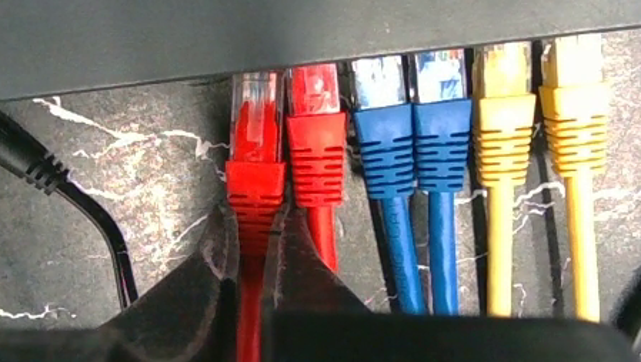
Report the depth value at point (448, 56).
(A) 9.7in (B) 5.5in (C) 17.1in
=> (B) 5.5in
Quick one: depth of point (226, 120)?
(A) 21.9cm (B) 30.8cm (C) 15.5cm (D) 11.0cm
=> (C) 15.5cm
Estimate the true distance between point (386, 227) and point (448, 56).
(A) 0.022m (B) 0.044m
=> (B) 0.044m
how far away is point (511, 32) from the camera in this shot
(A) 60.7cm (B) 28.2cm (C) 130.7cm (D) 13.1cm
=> (D) 13.1cm
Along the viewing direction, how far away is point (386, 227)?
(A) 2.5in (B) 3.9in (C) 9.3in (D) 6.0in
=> (D) 6.0in
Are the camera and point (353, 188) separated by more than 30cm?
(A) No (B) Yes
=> (A) No
